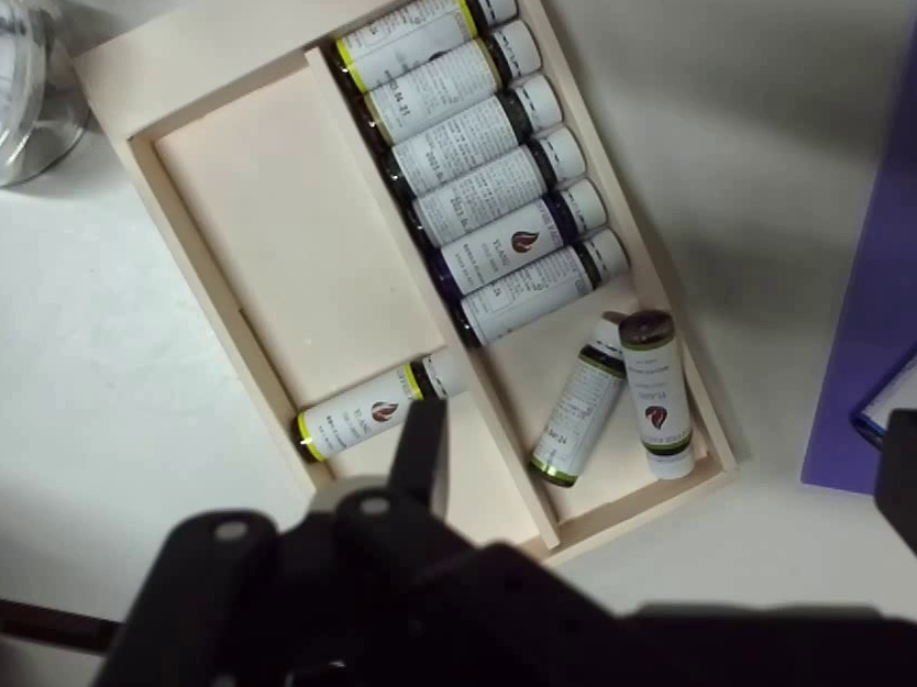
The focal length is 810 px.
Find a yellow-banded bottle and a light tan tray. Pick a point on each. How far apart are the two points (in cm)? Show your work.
Yellow-banded bottle: pixel (365, 413), depth ~ 35.5 cm
Light tan tray: pixel (282, 218), depth ~ 36.0 cm
Difference across the image ~ 9.5 cm
Depth difference = 36.0 - 35.5 = 0.5 cm
Total distance = sqrt(difference across the image**2 + depth difference**2) = sqrt(9.5**2 + 0.5**2) = 9.5 cm
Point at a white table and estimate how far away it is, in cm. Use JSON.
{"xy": [52, 372], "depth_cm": 36.8}
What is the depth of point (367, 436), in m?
0.360
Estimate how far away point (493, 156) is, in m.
0.347
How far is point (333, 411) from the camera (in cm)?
35.6
